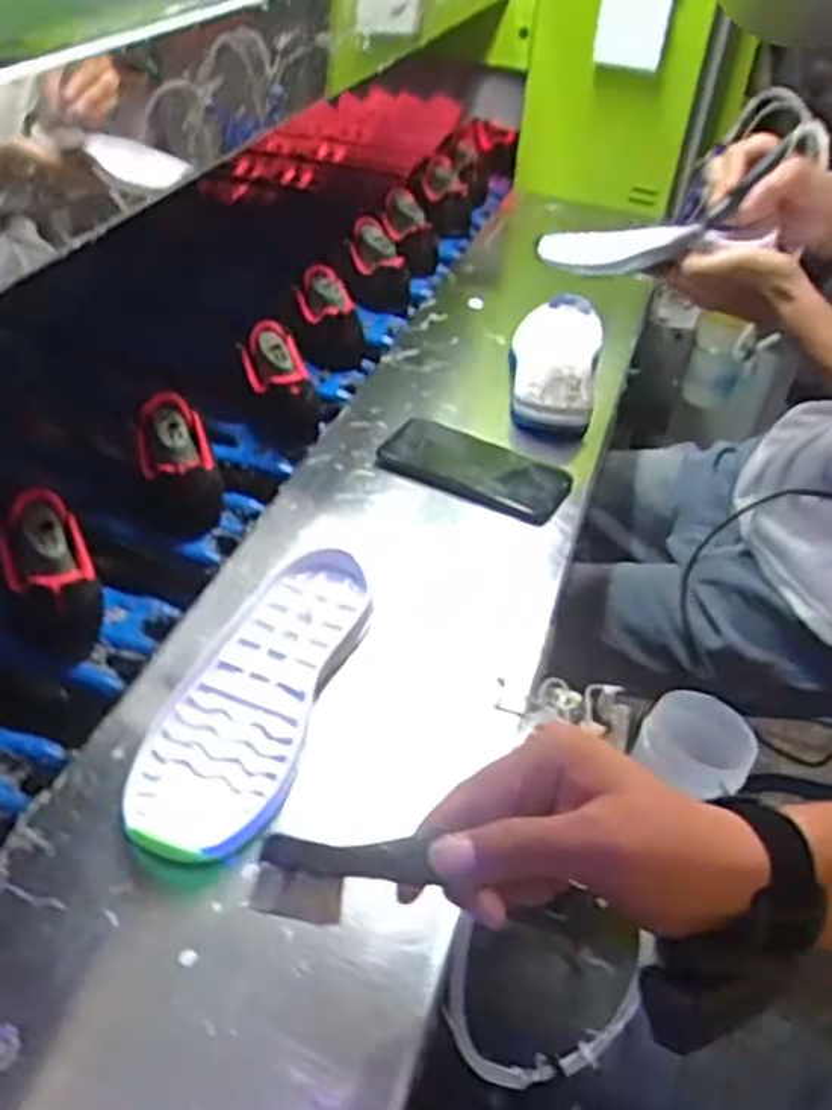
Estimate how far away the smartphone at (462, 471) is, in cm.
73.7
